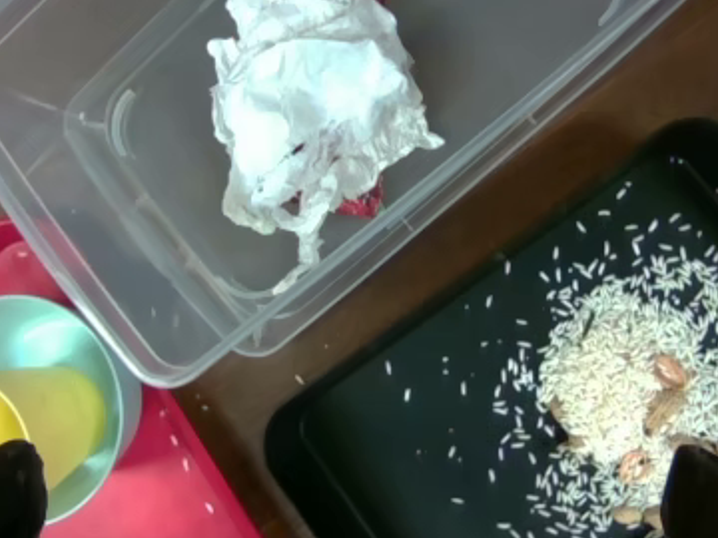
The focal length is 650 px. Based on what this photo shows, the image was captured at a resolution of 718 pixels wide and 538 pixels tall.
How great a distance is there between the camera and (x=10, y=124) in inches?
11.84

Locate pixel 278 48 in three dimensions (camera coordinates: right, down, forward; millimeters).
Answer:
(-38, -104, 301)

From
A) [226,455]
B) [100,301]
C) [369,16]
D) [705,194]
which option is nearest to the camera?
[100,301]

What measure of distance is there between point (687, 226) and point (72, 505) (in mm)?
339

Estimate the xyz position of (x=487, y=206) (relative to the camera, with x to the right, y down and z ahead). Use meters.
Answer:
(0.069, -0.034, 0.346)

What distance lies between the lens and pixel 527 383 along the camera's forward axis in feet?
1.119

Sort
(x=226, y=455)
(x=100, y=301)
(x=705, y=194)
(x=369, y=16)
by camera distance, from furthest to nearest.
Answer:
(x=226, y=455)
(x=705, y=194)
(x=369, y=16)
(x=100, y=301)

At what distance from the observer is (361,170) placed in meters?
0.326

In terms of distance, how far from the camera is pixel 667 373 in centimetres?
33.0

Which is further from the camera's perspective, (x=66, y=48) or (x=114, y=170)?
(x=114, y=170)

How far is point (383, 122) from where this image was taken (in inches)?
12.73

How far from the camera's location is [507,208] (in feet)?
1.130

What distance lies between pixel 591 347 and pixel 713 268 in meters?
0.073

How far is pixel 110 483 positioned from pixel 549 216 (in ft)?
0.946

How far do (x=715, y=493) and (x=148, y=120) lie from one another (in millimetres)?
349

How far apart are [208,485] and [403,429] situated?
0.115 m

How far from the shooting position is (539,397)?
1.117 feet

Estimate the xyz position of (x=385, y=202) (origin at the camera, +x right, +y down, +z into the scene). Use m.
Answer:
(0.015, -0.036, 0.349)

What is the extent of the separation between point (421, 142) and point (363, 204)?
0.146 feet

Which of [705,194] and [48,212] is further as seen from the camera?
[705,194]

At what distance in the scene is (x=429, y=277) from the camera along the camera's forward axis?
351 mm

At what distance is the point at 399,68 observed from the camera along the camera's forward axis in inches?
12.12

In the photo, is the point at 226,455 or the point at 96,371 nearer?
the point at 96,371
